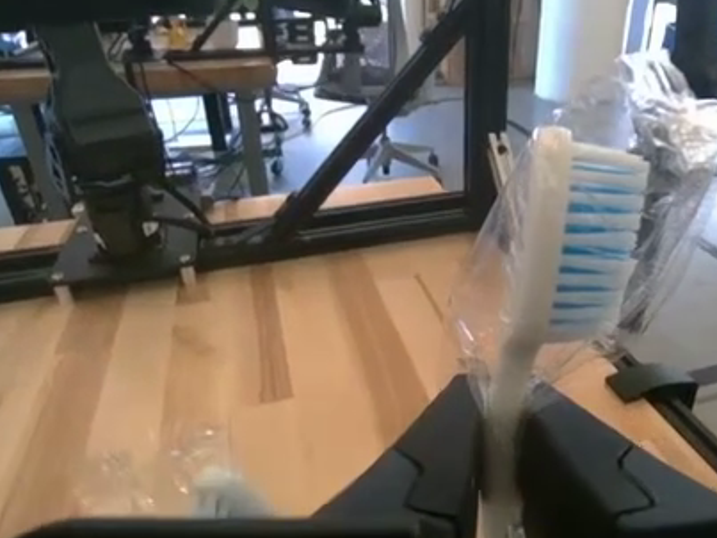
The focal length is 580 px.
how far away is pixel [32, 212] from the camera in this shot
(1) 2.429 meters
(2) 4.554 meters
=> (1) 2.429 meters
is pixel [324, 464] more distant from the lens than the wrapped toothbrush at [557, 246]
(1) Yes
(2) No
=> (1) Yes
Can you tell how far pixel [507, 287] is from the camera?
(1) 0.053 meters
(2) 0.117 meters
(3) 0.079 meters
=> (3) 0.079 meters
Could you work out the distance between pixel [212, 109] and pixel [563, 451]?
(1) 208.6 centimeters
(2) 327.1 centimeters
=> (2) 327.1 centimeters
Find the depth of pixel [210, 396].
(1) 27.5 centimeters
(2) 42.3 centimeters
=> (2) 42.3 centimeters
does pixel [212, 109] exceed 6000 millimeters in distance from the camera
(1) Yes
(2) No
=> (2) No
